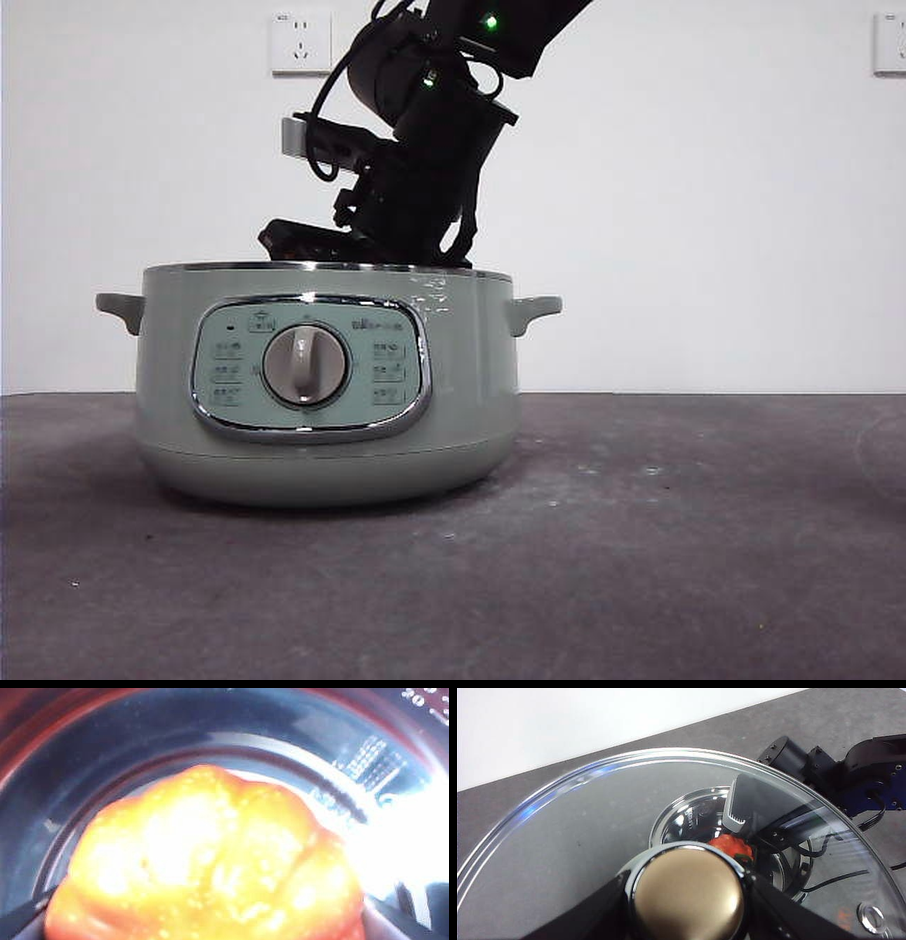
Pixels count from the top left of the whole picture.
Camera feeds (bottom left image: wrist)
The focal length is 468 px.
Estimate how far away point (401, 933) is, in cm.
10.4
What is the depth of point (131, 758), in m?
0.182
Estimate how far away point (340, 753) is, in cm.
17.3
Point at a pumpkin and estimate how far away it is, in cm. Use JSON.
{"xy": [204, 919], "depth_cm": 9.1}
